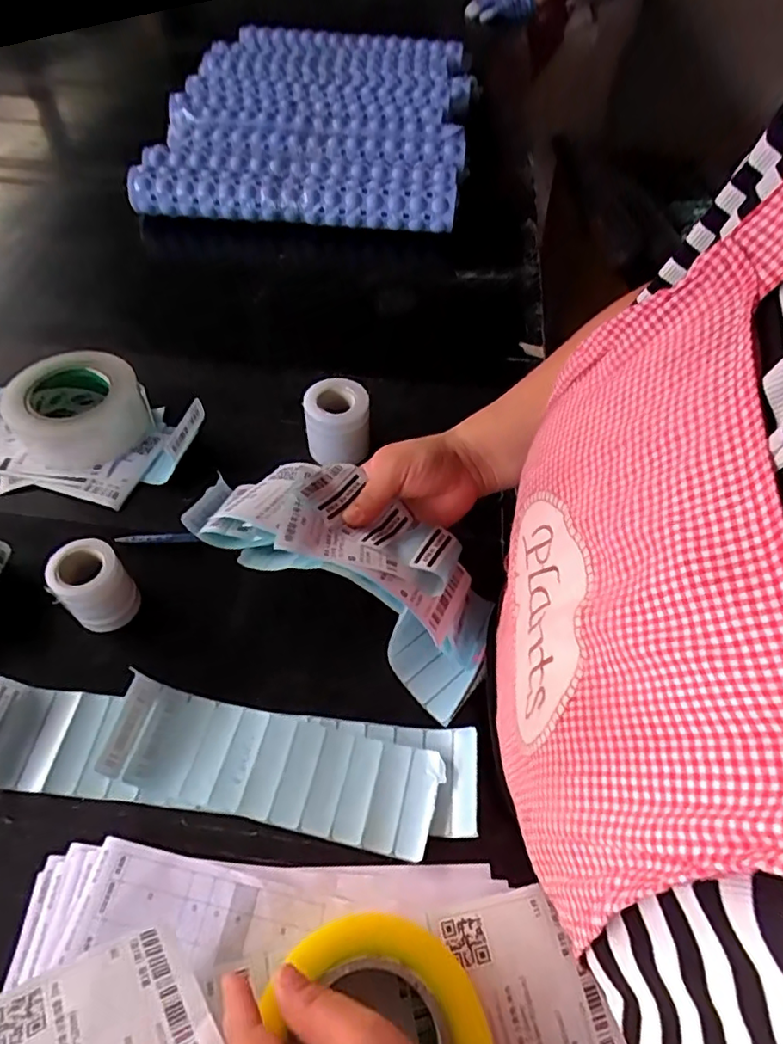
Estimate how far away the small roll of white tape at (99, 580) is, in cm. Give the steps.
Edge pixels: (65, 544), (120, 629)
Physical size ≈ 8.0 cm
Apparent size = √((120 − 65)² + (629 − 544)²) = 101 px
Focal length ≈ 590 px
Distance from the camera = focal length × physical size ÷ apparent size = 590 × 8.0 ÷ 101 = 46.7 cm
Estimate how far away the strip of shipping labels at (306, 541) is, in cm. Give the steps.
Edge pixels: (220, 478), (480, 678)
Physical size ≈ 25.4 cm
Apparent size = √((480 − 220)² + (678 − 478)²) = 328 px
Distance from the camera = focal length × physical size ÷ apparent size = 590 × 25.4 ÷ 328 = 45.7 cm
